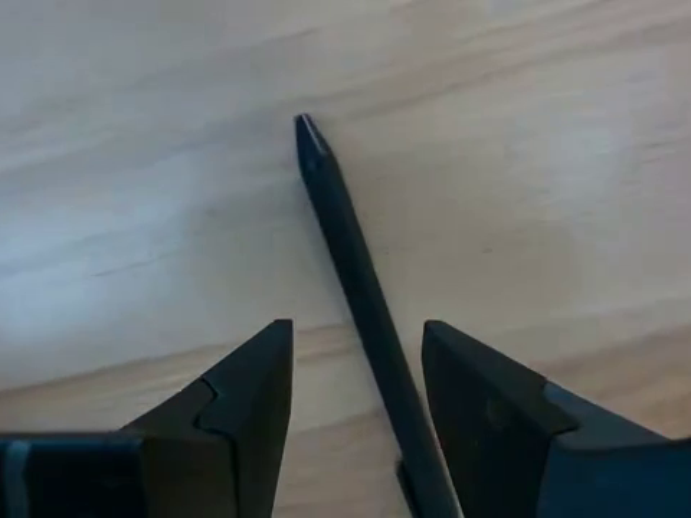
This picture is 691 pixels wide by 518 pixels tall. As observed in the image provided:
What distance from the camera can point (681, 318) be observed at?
129 millimetres

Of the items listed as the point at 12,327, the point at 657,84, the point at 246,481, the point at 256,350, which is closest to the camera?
the point at 246,481

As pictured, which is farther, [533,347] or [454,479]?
[533,347]

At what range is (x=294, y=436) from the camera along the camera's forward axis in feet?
0.47

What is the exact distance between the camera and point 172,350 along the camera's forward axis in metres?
0.14

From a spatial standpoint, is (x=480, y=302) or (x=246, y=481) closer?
(x=246, y=481)

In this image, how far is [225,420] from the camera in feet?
0.20

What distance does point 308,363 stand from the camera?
13.6cm

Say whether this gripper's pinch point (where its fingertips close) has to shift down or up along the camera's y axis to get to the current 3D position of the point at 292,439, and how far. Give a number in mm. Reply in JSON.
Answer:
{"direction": "down", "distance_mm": 35}

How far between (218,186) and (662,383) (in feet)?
0.44

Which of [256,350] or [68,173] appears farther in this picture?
[68,173]

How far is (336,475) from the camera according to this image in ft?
0.47

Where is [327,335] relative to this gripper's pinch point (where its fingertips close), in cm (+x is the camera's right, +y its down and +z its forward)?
(-1.0, 0.2, 2.4)

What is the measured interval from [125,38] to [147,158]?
31mm

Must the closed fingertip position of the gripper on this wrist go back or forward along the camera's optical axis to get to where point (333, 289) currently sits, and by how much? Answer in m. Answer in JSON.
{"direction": "forward", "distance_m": 0.021}

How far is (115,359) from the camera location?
13.8 cm

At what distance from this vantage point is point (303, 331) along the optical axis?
0.13m

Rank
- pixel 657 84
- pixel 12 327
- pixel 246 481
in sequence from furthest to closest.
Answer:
pixel 12 327
pixel 657 84
pixel 246 481

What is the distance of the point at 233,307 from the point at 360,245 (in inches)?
1.61

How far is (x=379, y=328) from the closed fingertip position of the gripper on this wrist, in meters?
0.02

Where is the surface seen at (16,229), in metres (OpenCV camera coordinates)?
(-0.096, -0.009, 0.130)

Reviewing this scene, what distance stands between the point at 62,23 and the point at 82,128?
0.087ft

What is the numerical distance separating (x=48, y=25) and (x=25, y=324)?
0.282 ft

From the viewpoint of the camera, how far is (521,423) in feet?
0.21

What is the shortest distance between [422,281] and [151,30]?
97 mm

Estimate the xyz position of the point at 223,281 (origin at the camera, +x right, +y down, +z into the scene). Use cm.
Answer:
(-3.5, 0.6, 13.1)

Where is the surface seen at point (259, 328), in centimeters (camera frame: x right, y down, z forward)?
(-2.5, 2.0, 13.4)
